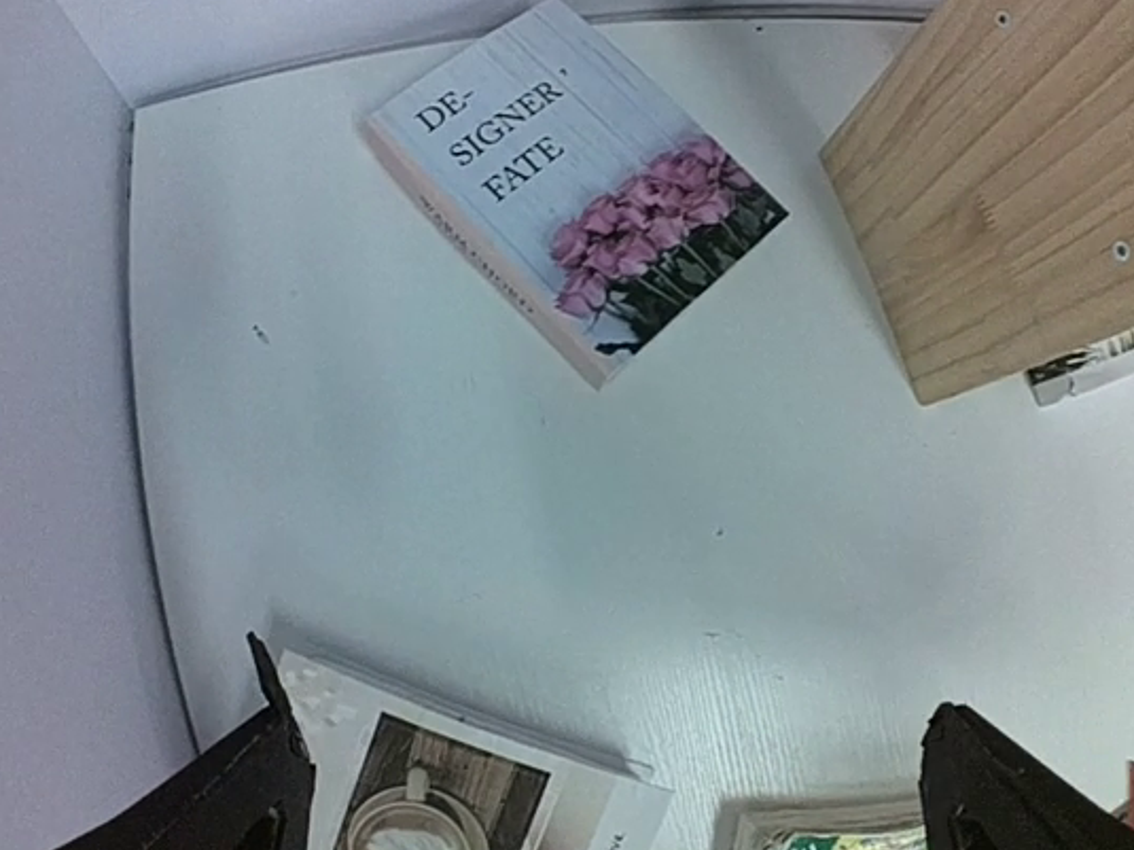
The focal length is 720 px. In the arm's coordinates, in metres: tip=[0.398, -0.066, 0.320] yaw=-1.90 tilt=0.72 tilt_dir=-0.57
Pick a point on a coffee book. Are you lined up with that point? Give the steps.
Coffee book: at (441, 806)
Spot straight below the gripper: (513, 615)
Gap right in the image ≈ -0.040 m
Gap up in the image ≈ -0.103 m
Image right, in the arm's axes = (cos(yaw), sin(yaw)) = (cos(-1.90), sin(-1.90)) = (-0.323, -0.946)
Image up, in the arm's axes = (-sin(yaw), cos(yaw)) = (0.946, -0.323)
Move = gap right · image right + gap up · image up = -0.040 · (-0.323, -0.946) + (-0.103) · (0.946, -0.323) = (-0.085, 0.071) m
Target = tip + move = (0.398, -0.066) + (-0.085, 0.071) = (0.313, 0.005) m
Distance to move = √((-0.085)² + 0.071²) = 0.111 m
Lined up (within 0.02 m)? 0.111 ≥ 0.02, so no
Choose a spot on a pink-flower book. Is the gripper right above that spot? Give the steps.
Pink-flower book: at (564, 174)
Spot straight below the gripper: (513, 615)
Gap right in the image ≈ 0.019 m
Gap up in the image ≈ 0.252 m
Image right, in the arm's axes = (cos(yaw), sin(yaw)) = (cos(-1.90), sin(-1.90)) = (-0.323, -0.946)
Image up, in the arm's axes = (-sin(yaw), cos(yaw)) = (0.946, -0.323)
Move = gap right · image right + gap up · image up = 0.019 · (-0.323, -0.946) + 0.252 · (0.946, -0.323) = (0.232, -0.099) m
Target = tip + move = (0.398, -0.066) + (0.232, -0.099) = (0.630, -0.165) m
Distance to move = √(0.232² + (-0.099)²) = 0.252 m
Lined up (within 0.02 m)? 0.252 ≥ 0.02, so no
